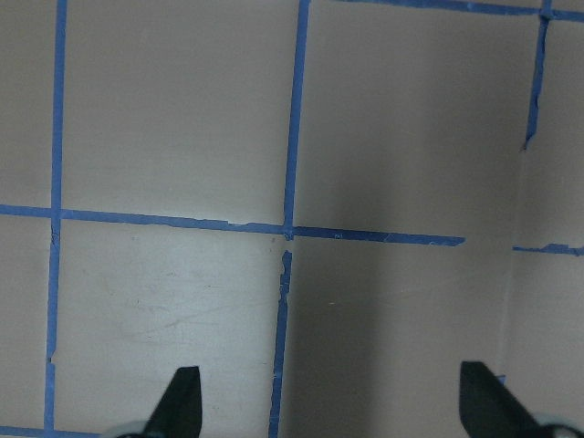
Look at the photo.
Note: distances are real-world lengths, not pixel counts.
**Question:** How far is the spot at (484,138) to the spot at (148,167)?
**Answer:** around 0.348 meters

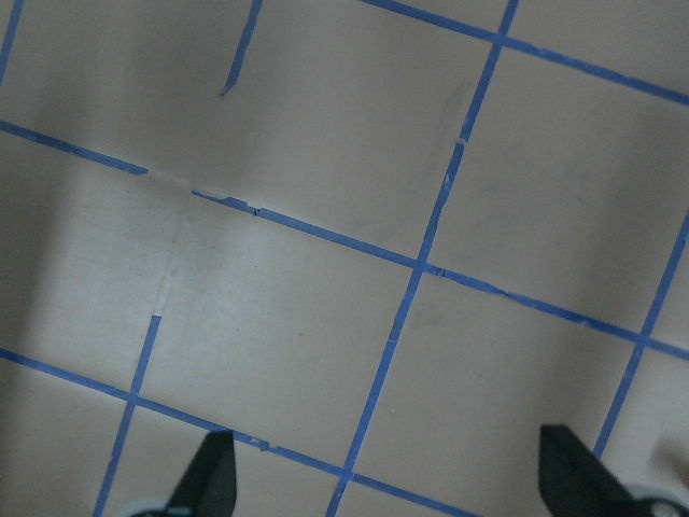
**Question:** How far is the spot at (262,197) to the spot at (424,276)?
**Answer:** around 0.189 meters

